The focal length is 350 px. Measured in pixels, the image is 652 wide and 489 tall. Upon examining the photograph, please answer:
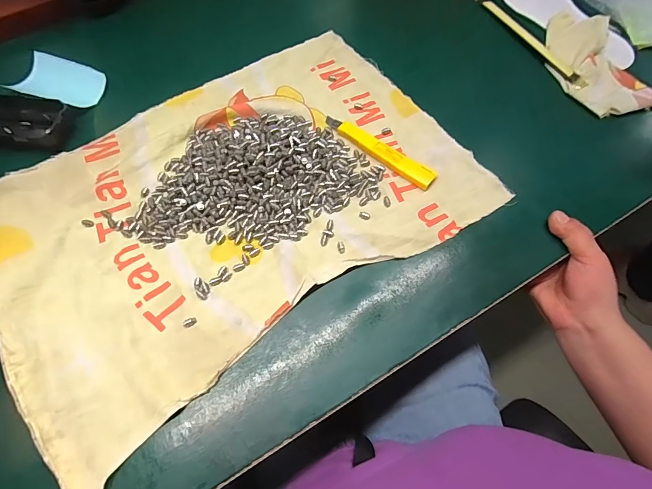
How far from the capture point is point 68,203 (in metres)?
0.336

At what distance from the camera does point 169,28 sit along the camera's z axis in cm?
62.9

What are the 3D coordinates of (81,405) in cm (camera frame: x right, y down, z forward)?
(-18.5, 12.1, 26.2)

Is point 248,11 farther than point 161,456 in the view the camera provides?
Yes

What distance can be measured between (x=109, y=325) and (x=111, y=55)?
21.51 inches

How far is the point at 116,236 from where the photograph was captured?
1.062 ft

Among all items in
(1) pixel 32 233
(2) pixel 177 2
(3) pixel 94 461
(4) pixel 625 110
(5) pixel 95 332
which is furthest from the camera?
(2) pixel 177 2

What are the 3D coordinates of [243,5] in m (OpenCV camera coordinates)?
(-0.151, -0.442, 0.639)

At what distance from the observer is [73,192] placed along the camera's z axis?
343 millimetres

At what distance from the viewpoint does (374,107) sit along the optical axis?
0.395m

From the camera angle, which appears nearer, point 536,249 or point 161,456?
point 161,456

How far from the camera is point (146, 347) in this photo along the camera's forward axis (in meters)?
0.280

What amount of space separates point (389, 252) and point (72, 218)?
299 millimetres

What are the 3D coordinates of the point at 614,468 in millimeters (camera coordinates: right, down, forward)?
(176, 136, 211)

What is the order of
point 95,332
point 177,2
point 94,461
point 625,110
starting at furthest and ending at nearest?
point 177,2 > point 625,110 > point 95,332 > point 94,461

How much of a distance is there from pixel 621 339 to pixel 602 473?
135 millimetres

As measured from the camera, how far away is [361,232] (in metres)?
0.327

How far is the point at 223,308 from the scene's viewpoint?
29.6 cm

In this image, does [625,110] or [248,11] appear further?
[248,11]

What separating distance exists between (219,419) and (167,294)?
11.3 centimetres

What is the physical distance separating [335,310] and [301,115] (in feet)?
0.726

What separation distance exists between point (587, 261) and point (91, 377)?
0.426 m

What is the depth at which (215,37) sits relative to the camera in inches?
26.05
